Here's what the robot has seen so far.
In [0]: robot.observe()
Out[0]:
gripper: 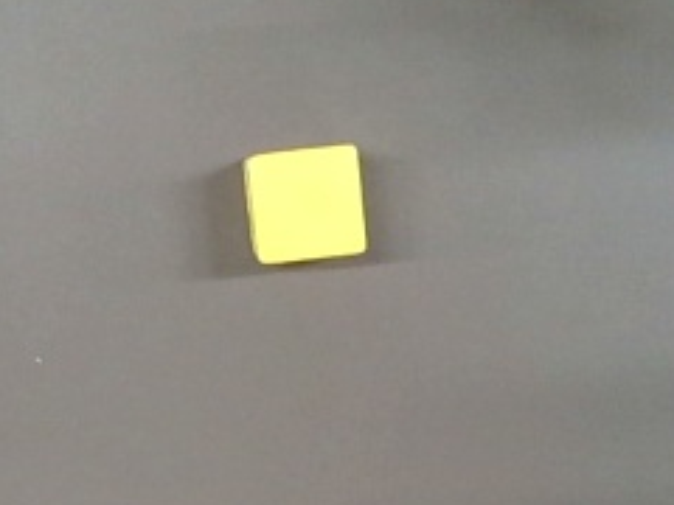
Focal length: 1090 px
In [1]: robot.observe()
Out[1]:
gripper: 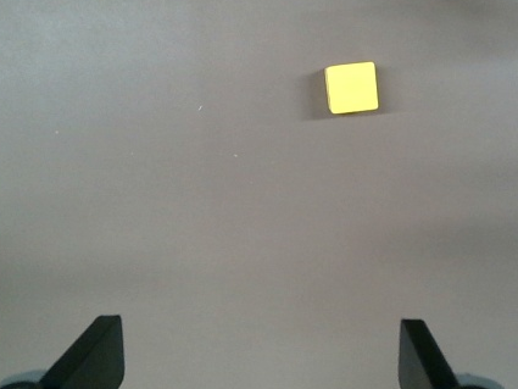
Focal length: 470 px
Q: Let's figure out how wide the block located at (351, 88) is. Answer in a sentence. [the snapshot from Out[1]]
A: I'd estimate 5.4 centimetres.
